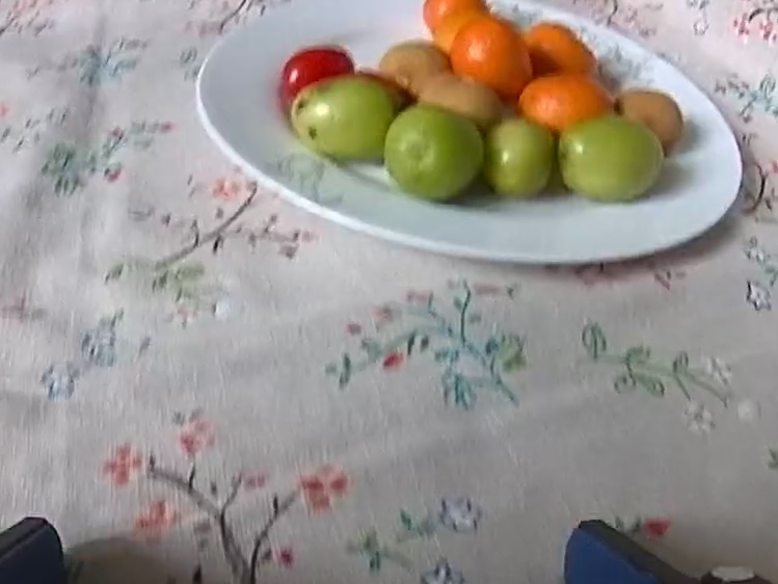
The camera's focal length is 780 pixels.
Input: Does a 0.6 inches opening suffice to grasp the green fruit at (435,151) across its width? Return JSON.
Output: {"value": false}
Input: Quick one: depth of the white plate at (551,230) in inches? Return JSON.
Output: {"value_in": 8.7}
